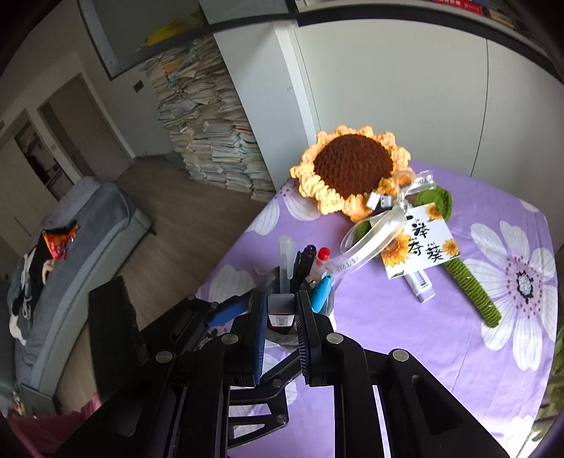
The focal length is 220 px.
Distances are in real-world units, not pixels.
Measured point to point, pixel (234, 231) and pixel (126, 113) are 8.2 ft apart.
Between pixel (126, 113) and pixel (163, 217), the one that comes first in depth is pixel (163, 217).
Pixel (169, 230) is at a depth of 4.4 ft.
